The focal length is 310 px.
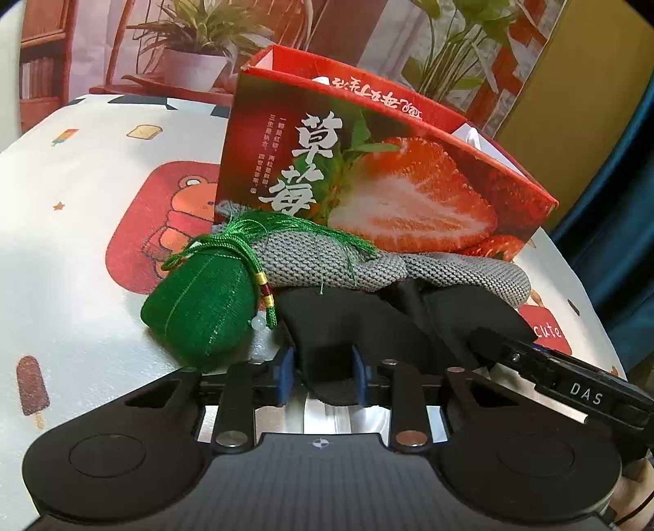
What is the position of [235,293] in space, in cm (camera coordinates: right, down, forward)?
(-4.1, 0.8, 14.1)

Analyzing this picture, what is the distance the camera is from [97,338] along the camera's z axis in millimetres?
141

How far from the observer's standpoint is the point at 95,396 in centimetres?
12.0

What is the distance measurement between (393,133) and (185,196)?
0.183 meters

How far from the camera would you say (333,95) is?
0.166 meters

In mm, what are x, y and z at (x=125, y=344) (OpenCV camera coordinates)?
(-113, 40, 146)

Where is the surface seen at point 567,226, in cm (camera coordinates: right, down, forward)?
(62.8, -12.7, 58.7)

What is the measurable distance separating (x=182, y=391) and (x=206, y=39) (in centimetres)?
63.6

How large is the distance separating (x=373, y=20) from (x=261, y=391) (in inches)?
25.45

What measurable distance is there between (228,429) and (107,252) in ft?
0.606

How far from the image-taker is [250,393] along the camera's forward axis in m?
0.081

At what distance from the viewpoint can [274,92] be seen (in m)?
0.162

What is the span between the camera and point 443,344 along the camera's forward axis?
19.1 centimetres

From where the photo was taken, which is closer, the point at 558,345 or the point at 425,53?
the point at 558,345

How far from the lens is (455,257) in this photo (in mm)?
244

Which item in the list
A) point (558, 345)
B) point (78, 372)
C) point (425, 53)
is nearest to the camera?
point (78, 372)

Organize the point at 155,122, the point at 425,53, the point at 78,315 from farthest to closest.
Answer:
the point at 425,53
the point at 155,122
the point at 78,315

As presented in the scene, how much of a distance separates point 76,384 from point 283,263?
0.145 meters

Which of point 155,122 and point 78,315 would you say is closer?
point 78,315

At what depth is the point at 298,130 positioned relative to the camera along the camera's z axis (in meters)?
0.182

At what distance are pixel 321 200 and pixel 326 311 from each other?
92 mm

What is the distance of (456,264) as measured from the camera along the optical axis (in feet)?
0.773

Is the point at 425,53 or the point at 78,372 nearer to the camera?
the point at 78,372
